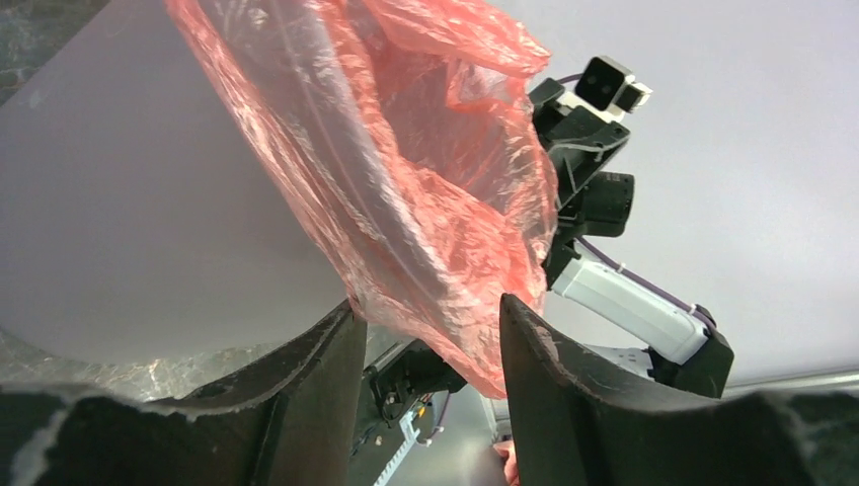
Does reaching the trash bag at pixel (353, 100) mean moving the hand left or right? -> Left
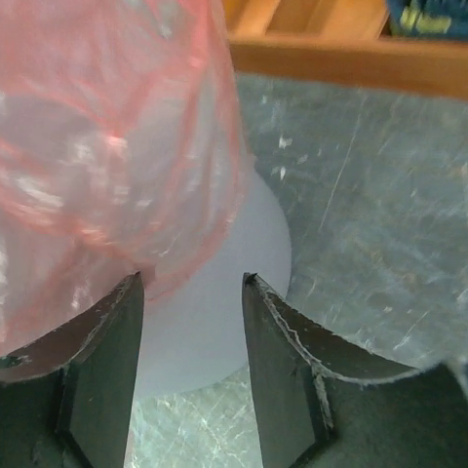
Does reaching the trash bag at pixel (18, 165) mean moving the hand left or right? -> Left
